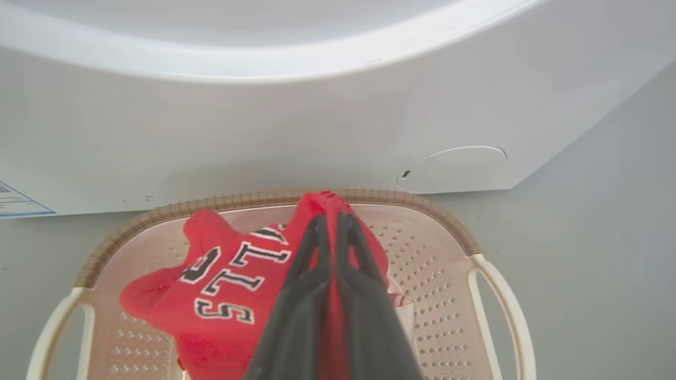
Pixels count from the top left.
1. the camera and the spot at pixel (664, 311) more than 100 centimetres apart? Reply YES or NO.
NO
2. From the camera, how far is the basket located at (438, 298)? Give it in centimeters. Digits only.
32.0
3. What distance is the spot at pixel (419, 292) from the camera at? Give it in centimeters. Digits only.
34.7
